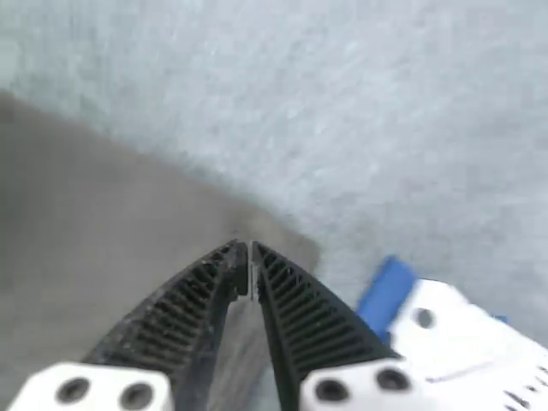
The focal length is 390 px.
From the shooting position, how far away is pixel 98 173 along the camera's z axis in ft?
0.655

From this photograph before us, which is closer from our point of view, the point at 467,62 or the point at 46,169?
the point at 46,169

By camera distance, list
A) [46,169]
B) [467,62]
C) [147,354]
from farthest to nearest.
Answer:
[467,62], [46,169], [147,354]

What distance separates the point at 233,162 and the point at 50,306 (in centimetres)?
11.9

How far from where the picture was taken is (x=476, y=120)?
0.781ft

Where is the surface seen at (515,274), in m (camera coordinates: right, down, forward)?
(0.157, 0.046, 0.249)

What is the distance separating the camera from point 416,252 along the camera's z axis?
236 millimetres

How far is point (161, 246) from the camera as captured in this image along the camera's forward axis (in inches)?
8.14

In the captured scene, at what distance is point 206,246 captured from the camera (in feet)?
0.693

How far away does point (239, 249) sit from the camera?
13.3cm

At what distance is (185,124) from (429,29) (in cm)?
15.2

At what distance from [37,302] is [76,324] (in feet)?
0.072

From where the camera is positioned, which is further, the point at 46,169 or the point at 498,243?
the point at 498,243

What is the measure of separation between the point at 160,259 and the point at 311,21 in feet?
0.504

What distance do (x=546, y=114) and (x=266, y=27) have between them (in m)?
0.185

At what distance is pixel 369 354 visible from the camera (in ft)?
0.281

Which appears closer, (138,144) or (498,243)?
(138,144)

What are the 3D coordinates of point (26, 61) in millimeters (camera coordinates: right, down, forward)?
(-119, -69, 191)

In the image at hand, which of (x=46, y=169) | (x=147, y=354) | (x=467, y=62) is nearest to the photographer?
(x=147, y=354)

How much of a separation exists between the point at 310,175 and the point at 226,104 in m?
0.061

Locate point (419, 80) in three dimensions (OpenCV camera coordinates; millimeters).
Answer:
(88, -71, 230)

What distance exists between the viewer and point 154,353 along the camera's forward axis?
8.5 centimetres

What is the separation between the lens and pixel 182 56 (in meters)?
0.205
